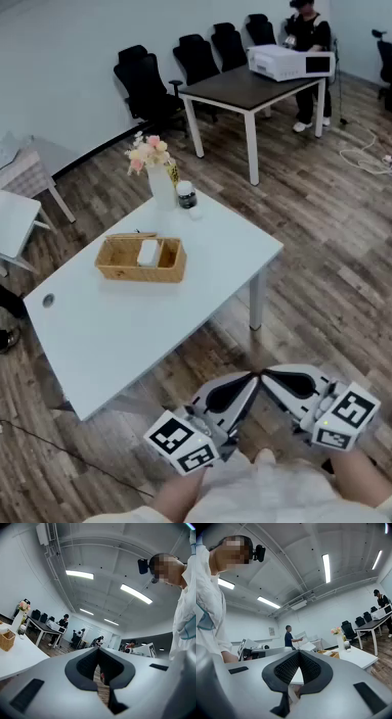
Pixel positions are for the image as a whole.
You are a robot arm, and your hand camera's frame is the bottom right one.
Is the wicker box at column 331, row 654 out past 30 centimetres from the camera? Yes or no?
yes
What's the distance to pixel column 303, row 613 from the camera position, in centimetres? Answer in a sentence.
Measured from the camera, pixel column 303, row 613 is 351.8 centimetres away.
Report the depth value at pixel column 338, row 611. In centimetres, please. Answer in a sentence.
In camera coordinates, pixel column 338, row 611 has a depth of 249.7 centimetres.
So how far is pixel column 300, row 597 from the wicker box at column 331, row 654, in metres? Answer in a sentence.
The estimated distance from the wicker box at column 331, row 654 to pixel column 300, row 597 is 2.792 metres.
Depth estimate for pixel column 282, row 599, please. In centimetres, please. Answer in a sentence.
The z-distance from the camera to pixel column 282, row 599 is 316.8 centimetres.
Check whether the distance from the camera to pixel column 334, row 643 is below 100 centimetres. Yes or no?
no
